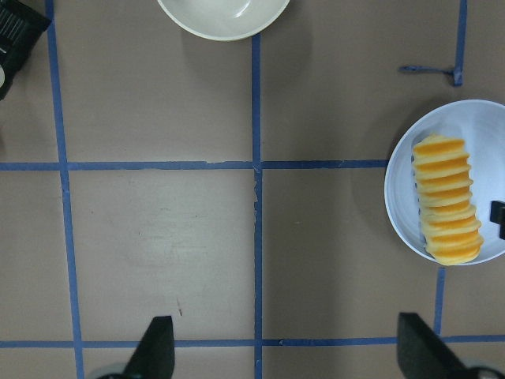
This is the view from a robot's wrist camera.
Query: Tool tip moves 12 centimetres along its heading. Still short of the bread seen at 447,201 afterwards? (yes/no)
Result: yes
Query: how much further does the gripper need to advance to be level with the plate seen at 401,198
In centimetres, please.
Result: The plate seen at 401,198 is 30.3 centimetres ahead.
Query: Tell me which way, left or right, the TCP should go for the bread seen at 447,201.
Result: Going by the photo, right.
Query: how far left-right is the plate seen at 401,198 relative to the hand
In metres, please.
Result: Just about 0.169 metres right.
